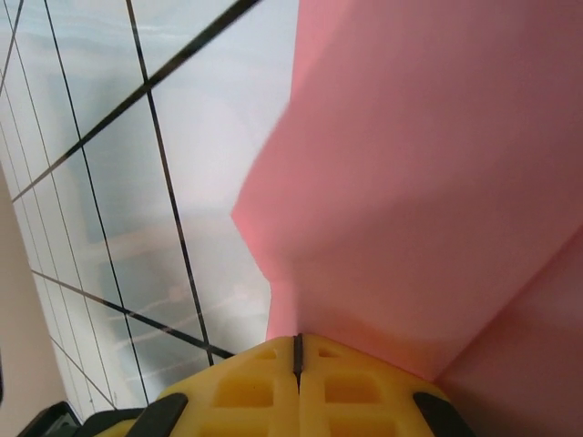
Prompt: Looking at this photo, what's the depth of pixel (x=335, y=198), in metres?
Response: 0.08 m

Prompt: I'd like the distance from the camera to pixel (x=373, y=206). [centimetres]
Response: 7 cm

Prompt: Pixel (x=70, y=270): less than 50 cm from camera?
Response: yes

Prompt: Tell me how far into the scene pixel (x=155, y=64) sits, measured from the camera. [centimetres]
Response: 12 cm

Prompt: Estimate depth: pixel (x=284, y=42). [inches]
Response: 3 in

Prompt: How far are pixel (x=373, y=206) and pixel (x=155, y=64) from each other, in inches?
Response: 4 in

